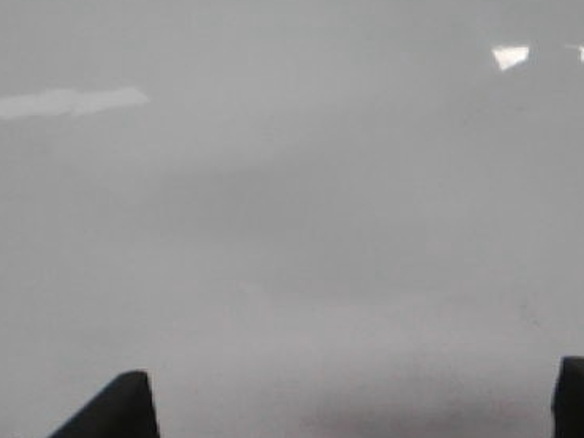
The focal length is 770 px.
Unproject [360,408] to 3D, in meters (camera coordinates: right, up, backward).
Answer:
(0.020, -0.055, -0.223)

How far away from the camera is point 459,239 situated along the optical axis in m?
0.204

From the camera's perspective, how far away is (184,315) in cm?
23.4

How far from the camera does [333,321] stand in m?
0.218

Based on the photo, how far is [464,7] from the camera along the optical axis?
7.92 inches

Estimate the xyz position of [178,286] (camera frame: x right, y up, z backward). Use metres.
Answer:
(-0.033, -0.020, -0.233)

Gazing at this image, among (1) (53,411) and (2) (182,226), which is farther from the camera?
(1) (53,411)

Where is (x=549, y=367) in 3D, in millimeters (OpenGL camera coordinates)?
(68, -39, -200)

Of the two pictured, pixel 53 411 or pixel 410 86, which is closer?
pixel 410 86

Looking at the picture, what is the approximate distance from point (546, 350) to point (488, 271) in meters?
0.026

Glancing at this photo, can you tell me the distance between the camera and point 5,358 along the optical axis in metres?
0.262

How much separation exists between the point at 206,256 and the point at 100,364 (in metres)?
0.052

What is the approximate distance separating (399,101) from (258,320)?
75mm

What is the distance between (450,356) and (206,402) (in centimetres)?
7.7

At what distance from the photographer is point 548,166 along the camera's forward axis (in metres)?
0.197

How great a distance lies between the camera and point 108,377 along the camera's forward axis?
0.248m

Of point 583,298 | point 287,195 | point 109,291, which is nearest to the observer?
point 583,298

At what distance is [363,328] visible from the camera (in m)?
0.216

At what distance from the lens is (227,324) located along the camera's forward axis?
0.231m

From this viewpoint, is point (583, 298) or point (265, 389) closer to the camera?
point (583, 298)

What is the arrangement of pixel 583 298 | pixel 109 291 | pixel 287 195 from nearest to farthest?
pixel 583 298 < pixel 287 195 < pixel 109 291

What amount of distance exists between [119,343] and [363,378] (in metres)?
0.077
